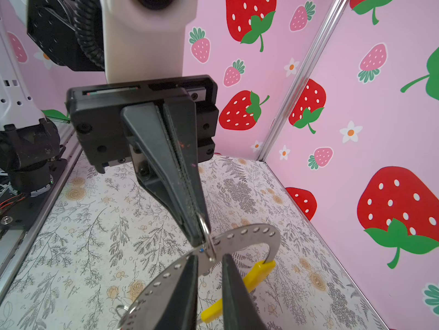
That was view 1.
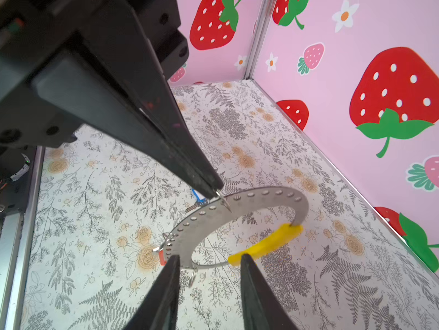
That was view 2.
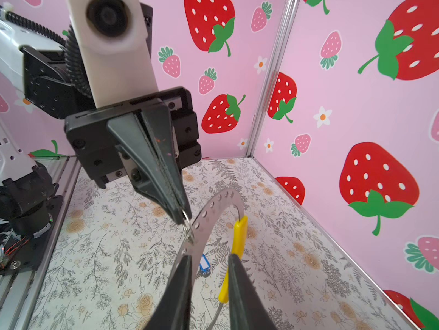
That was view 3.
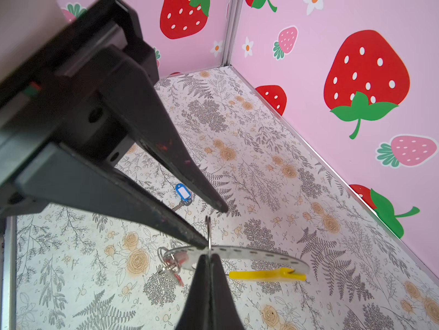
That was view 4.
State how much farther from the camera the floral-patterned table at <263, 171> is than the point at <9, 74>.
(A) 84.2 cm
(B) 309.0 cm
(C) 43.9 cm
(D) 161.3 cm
C

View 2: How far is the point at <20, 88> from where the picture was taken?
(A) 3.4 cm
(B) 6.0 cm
B

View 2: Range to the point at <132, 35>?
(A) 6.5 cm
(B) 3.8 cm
A

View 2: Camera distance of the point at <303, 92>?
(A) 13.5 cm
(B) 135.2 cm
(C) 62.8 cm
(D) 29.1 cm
C

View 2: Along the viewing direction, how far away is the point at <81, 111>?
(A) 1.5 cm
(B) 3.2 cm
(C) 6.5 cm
C

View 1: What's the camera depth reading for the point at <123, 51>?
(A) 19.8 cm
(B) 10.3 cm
B

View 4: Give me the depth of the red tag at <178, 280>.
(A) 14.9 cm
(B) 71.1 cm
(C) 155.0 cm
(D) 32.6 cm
D

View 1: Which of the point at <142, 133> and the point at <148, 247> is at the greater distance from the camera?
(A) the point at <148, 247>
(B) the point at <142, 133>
A

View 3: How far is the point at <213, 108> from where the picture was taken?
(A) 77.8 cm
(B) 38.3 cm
A

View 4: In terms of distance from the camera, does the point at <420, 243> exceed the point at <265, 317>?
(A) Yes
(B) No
A

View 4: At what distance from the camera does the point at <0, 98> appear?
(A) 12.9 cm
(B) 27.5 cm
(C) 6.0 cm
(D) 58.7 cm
C

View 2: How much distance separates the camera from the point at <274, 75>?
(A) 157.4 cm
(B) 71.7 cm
B

